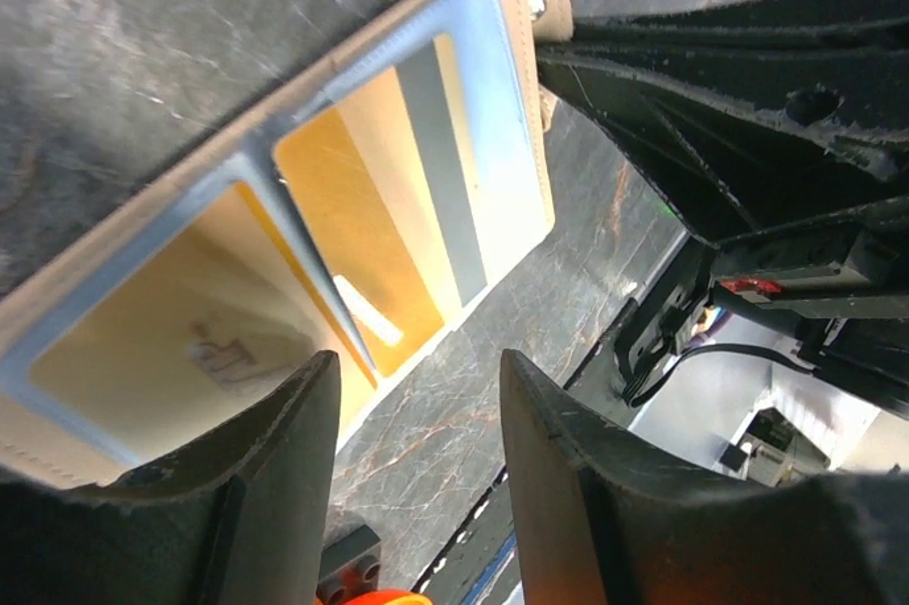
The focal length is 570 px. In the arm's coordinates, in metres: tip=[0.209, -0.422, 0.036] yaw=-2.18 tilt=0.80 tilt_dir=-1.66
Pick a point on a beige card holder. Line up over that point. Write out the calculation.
Beige card holder: at (320, 238)
Spot straight below the gripper: (370, 329)
Offset right in the image ≈ -0.013 m
Offset up in the image ≈ 0.033 m
Image right, in the arm's axes = (cos(yaw), sin(yaw)) = (cos(-2.18), sin(-2.18)) = (-0.572, -0.820)
Image up, in the arm's axes = (-sin(yaw), cos(yaw)) = (0.820, -0.572)
Move = offset right × image right + offset up × image up = -0.013 × (-0.572, -0.820) + 0.033 × (0.820, -0.572) = (0.034, -0.008) m
New position = tip + move = (0.209, -0.422) + (0.034, -0.008) = (0.243, -0.430) m
Length of the move = √(0.034² + (-0.008)²) = 0.035 m
Lined up before moving (within 0.02 m)? 0.035 ≥ 0.02, so no
